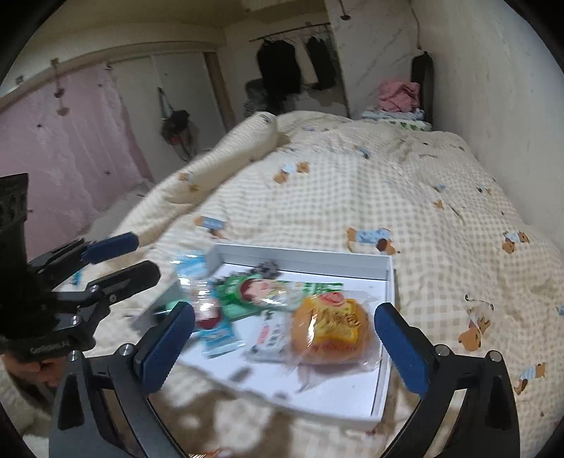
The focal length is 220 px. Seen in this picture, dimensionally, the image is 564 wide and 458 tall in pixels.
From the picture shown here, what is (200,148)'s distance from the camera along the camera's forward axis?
2047 mm

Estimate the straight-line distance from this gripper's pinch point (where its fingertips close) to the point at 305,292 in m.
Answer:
0.092

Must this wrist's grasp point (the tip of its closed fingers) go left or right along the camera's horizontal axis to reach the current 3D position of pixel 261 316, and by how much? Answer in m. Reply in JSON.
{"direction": "left", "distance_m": 0.025}

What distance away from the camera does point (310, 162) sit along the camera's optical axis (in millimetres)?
417

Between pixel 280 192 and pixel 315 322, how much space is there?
0.305 metres

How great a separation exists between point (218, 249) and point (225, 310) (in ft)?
0.453

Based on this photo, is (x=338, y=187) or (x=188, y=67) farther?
(x=188, y=67)

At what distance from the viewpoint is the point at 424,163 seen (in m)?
0.544

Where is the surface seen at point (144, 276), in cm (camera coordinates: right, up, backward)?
(-9.5, -2.4, -12.5)

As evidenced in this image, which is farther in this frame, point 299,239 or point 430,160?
point 430,160

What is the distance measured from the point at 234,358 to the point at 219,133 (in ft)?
8.654

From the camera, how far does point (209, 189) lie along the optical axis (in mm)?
613

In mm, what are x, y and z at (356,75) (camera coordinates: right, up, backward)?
(625, 1447, -1408)

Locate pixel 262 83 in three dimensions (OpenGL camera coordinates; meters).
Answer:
(-0.256, 1.817, -2.017)

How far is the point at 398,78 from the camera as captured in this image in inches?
49.82

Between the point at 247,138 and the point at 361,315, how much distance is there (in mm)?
714

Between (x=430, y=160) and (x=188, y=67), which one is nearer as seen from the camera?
(x=430, y=160)

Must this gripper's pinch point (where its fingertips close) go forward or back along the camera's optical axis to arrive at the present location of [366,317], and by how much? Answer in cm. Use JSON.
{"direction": "forward", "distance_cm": 3.7}

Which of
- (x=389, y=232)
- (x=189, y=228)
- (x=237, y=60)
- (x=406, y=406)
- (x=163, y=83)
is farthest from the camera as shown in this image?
(x=237, y=60)

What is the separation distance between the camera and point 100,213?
1.144 meters

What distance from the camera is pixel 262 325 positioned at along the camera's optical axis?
20.4 centimetres

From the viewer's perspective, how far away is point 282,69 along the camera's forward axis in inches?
67.65

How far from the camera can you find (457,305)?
16.0cm

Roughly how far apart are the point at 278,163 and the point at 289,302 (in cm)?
33.6

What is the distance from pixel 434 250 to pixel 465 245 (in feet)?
0.257

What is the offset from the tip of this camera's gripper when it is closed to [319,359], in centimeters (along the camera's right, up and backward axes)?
(2.7, -6.0, -2.9)

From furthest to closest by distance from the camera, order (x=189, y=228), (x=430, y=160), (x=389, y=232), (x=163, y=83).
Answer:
(x=163, y=83) > (x=430, y=160) > (x=189, y=228) > (x=389, y=232)
